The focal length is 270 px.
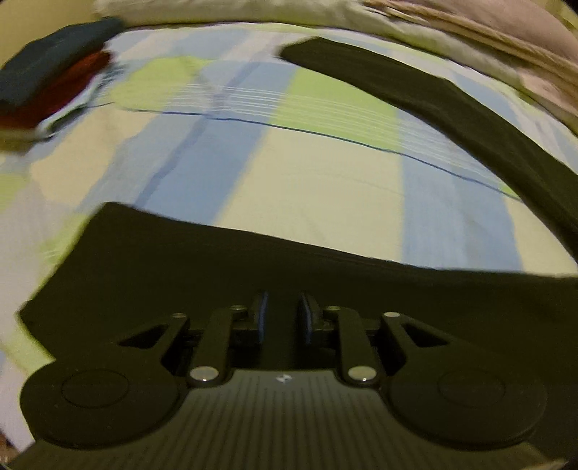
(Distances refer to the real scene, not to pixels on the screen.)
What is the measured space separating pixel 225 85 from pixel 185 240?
0.798 feet

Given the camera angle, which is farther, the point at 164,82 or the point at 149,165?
the point at 164,82

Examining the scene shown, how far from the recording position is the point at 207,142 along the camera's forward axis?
0.26 m

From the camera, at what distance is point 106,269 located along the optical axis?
0.572 ft

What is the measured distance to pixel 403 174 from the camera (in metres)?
0.25

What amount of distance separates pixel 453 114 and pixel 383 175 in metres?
0.20

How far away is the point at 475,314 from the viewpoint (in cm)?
15.6

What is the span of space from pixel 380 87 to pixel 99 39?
0.46 m

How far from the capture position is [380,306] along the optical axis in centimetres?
16.2

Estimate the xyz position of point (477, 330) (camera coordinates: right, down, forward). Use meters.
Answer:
(0.135, 0.066, 0.148)

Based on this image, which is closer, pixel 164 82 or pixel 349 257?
pixel 349 257

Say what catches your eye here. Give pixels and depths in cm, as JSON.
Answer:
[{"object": "black garment", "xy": [224, 264], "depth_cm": 18.2}, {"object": "checked bedsheet", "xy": [307, 170], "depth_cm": 24.3}]

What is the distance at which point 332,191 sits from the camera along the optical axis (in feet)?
0.76

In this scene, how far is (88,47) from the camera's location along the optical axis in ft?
0.89

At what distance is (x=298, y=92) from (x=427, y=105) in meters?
0.18

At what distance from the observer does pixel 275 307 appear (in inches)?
6.34

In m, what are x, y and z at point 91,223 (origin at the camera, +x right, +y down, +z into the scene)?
(-0.169, -0.010, 0.199)

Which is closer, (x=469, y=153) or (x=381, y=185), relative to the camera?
(x=381, y=185)
